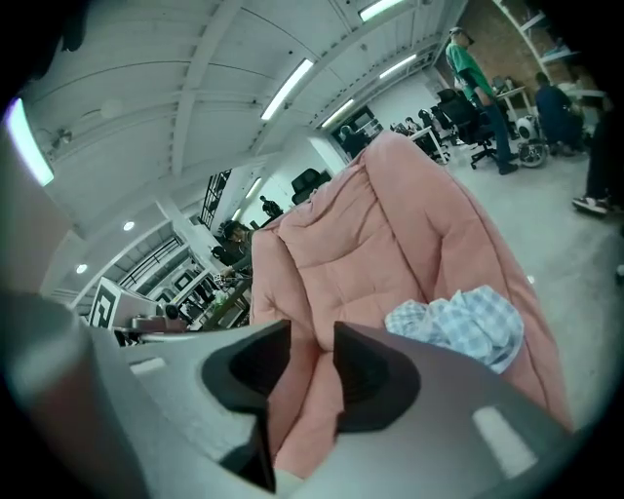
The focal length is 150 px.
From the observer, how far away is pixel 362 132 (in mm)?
4379

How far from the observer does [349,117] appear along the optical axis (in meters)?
4.169

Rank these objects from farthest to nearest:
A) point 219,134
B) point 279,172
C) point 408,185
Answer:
point 279,172, point 219,134, point 408,185

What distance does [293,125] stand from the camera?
3276mm

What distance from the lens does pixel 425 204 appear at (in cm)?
23.5

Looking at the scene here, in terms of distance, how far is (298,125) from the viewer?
3436 mm

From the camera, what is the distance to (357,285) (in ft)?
1.414

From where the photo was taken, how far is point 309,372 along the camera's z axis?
373 mm

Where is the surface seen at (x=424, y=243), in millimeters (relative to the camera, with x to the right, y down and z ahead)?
(229, -14, 259)

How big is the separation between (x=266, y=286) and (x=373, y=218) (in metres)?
0.405

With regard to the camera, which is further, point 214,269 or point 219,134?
point 219,134

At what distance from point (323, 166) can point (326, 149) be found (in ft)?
2.733

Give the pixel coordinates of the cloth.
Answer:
[458,321]

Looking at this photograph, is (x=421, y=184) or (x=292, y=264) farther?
(x=292, y=264)

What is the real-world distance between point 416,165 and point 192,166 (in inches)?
141.24

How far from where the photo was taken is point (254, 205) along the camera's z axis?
4.773 metres

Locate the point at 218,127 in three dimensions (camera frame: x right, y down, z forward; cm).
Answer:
(-161.9, -212.1, 183.6)

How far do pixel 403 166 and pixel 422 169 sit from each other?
4.8 centimetres
